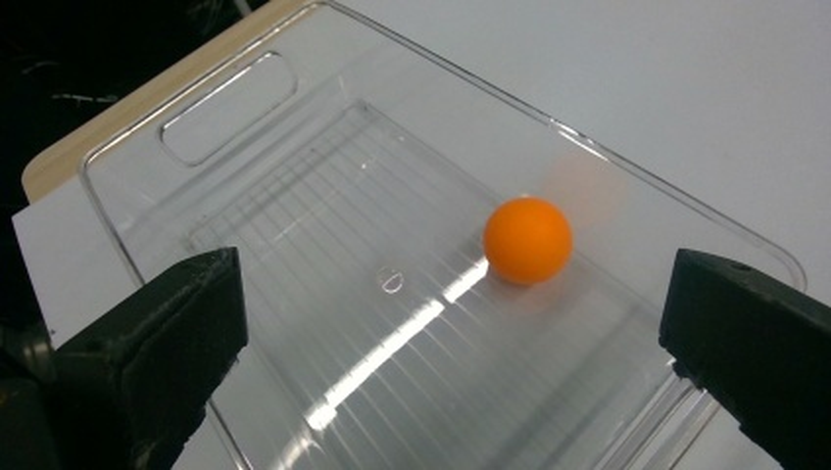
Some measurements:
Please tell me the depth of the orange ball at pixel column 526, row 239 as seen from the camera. 7.3 in
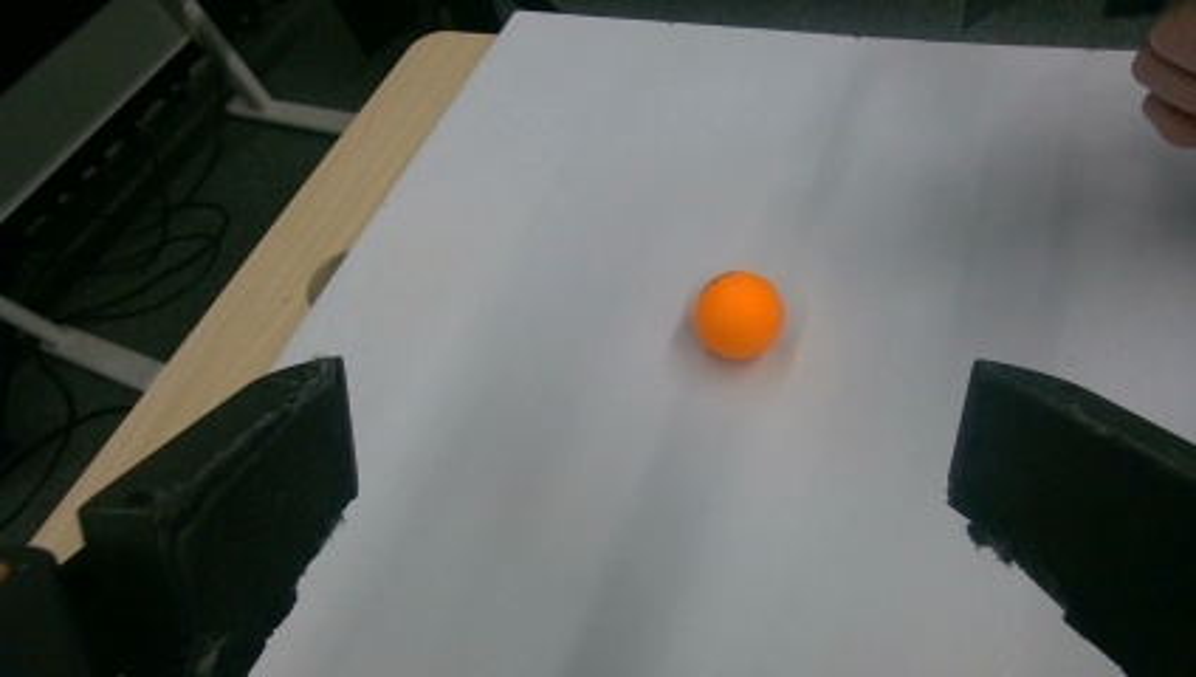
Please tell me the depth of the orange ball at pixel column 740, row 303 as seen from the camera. 10.5 in
